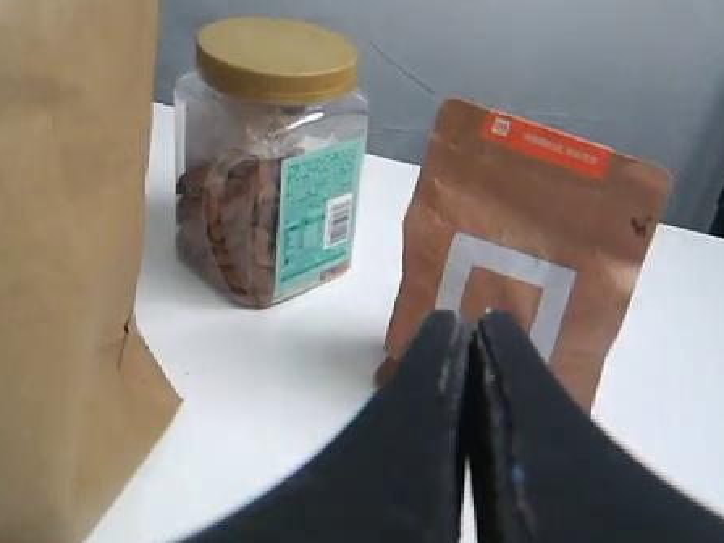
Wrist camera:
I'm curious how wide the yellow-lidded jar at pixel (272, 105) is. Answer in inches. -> Just about 5 inches.
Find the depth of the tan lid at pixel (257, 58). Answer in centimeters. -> About 47 centimeters from the camera.
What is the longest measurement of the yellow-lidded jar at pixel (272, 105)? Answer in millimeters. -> It measures roughly 187 millimeters.
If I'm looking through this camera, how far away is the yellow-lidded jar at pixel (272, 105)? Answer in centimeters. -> The depth is 46 centimeters.
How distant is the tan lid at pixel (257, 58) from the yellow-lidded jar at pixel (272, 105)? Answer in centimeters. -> I get 3 centimeters.
